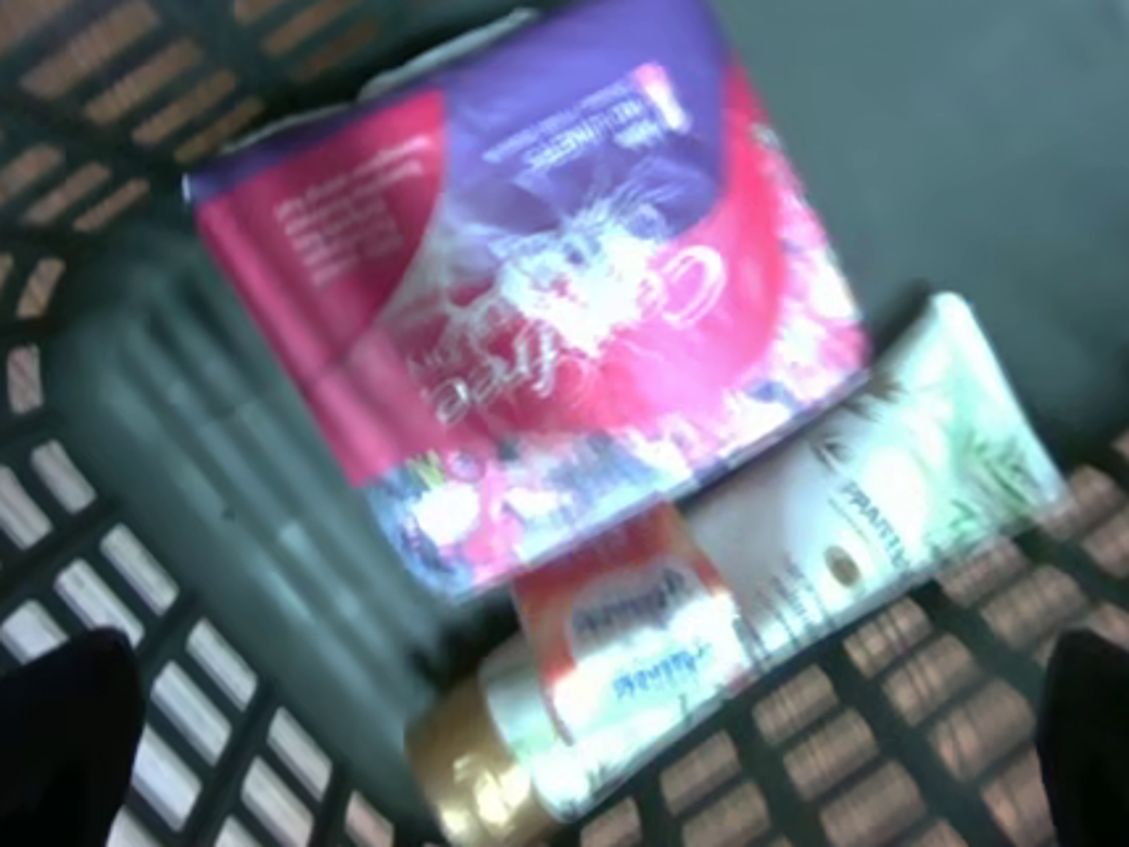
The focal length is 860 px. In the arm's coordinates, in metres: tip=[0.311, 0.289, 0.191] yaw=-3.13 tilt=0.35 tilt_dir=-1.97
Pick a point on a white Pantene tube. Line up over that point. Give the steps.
White Pantene tube: pixel (916, 473)
Where the gripper would land: (502, 451)
Offset right in the picture ≈ 0.120 m
Offset up in the picture ≈ -0.013 m
Picture right, in the arm's axes = (cos(yaw), sin(yaw)) = (cos(-3.13), sin(-3.13)) = (-1.000, -0.012)
Picture up, in the arm's axes = (-sin(yaw), cos(yaw)) = (0.012, -1.000)
Move = offset right · picture right + offset up · picture up = 0.120 · (-1.000, -0.012) + (-0.013) · (0.012, -1.000) = (-0.120, 0.012) m
Goal = tip + move = (0.311, 0.289) + (-0.120, 0.012) = (0.191, 0.301) m
Length of the move = √((-0.120)² + 0.012²) = 0.121 m
Lined up already (within 0.02 m)? 0.121 ≥ 0.02, so no
